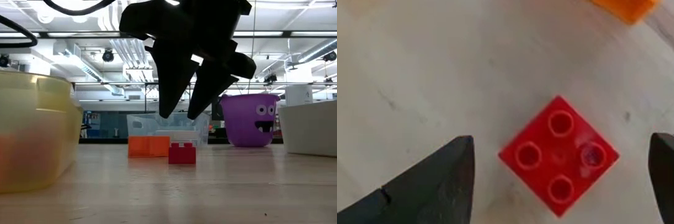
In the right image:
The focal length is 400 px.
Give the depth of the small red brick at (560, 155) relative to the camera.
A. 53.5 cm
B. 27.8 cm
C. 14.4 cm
C

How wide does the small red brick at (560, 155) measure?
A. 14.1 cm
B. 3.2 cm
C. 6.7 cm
B

